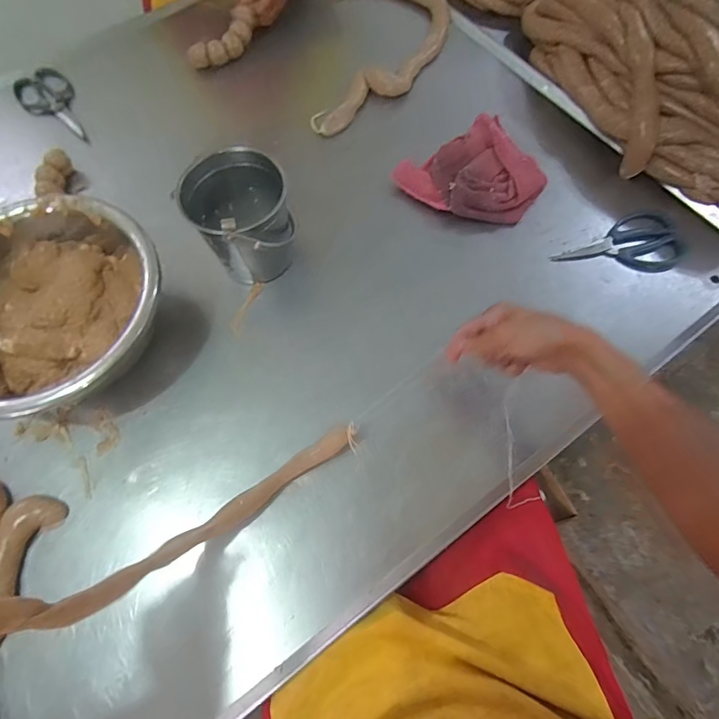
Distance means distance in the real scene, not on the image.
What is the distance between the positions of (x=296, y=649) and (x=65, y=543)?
296 mm

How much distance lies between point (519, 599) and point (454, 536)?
91 mm

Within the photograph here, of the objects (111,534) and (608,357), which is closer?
(608,357)

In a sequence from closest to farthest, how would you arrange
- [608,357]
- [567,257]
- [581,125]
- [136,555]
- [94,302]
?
[608,357], [136,555], [94,302], [567,257], [581,125]

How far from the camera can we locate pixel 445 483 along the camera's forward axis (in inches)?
21.23

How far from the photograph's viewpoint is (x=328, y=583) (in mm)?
496

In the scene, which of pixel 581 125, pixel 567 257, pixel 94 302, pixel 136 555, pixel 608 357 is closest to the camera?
pixel 608 357

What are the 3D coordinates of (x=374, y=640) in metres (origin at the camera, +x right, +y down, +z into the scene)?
(0.016, 0.292, 0.457)

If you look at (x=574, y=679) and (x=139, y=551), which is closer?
(x=574, y=679)

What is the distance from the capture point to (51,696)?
1.524 feet

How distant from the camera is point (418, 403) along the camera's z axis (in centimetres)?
58.2

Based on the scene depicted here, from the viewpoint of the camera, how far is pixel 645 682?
113.6cm

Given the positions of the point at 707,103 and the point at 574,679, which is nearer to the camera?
the point at 574,679

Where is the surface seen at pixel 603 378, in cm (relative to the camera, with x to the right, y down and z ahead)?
(22.3, 1.8, 39.9)

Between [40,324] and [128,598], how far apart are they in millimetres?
352

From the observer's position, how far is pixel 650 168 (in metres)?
0.679

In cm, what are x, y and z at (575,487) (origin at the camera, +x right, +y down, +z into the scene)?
(64.1, 38.1, 130.2)

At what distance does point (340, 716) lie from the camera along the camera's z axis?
41.3cm

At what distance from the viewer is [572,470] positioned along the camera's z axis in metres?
1.305

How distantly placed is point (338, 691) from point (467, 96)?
35.22 inches

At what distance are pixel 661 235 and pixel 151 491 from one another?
78.5 centimetres

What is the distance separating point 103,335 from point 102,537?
24.9cm

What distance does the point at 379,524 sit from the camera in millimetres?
521
